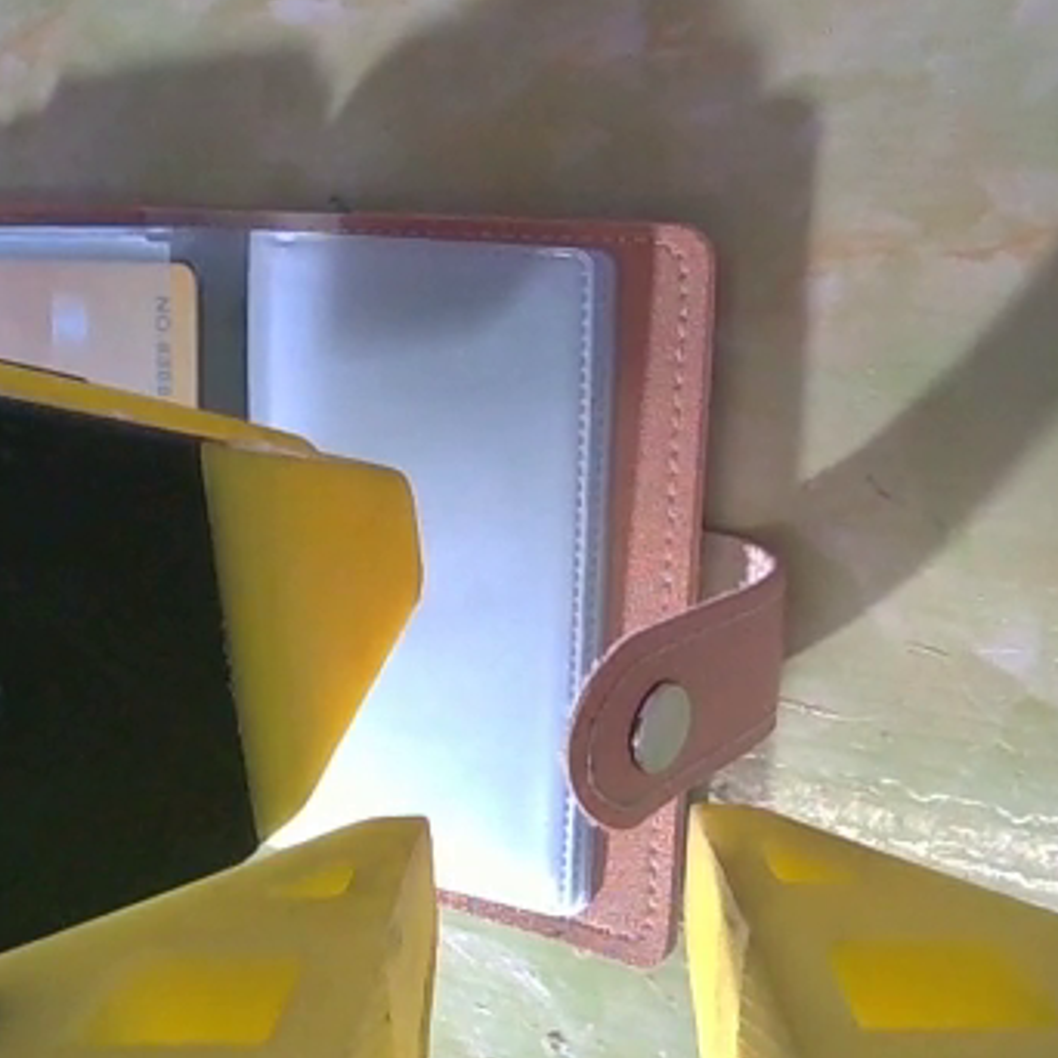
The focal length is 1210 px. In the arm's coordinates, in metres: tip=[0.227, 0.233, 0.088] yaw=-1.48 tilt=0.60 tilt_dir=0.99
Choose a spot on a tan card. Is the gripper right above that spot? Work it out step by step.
Tan card: at (100, 320)
Going straight down, the gripper lands at: (828, 629)
Gap right in the image ~ -0.115 m
Gap up in the image ~ 0.044 m
Image right, in the arm's axes = (cos(yaw), sin(yaw)) = (cos(-1.48), sin(-1.48)) = (0.091, -0.996)
Image up, in the arm's axes = (-sin(yaw), cos(yaw)) = (0.996, 0.091)
Move = gap right * image right + gap up * image up = -0.115 * (0.091, -0.996) + 0.044 * (0.996, 0.091) = (0.033, 0.119) m
New position = tip + move = (0.227, 0.233) + (0.033, 0.119) = (0.260, 0.352) m
Distance to move = sqrt(0.033**2 + 0.119**2) = 0.123 m
Lined up (within 0.02 m)? 0.123 >= 0.02, so no
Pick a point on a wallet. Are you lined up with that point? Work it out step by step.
Wallet: at (298, 326)
Going straight down, the gripper lands at: (828, 629)
Gap right in the image ~ -0.076 m
Gap up in the image ~ 0.042 m
Image right, in the arm's axes = (cos(yaw), sin(yaw)) = (cos(-1.48), sin(-1.48)) = (0.091, -0.996)
Image up, in the arm's axes = (-sin(yaw), cos(yaw)) = (0.996, 0.091)
Move = gap right * image right + gap up * image up = -0.076 * (0.091, -0.996) + 0.042 * (0.996, 0.091) = (0.035, 0.080) m
New position = tip + move = (0.227, 0.233) + (0.035, 0.080) = (0.262, 0.313) m
Distance to move = sqrt(0.035**2 + 0.080**2) = 0.087 m
Lined up (within 0.02 m)? 0.087 >= 0.02, so no
